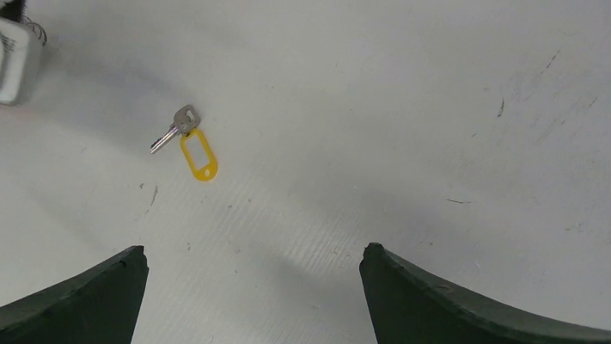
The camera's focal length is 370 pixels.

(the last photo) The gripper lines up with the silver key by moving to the left.
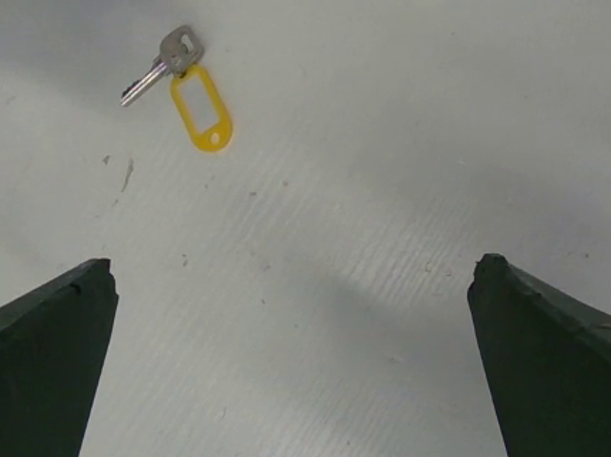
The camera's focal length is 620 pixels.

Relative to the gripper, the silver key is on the left.
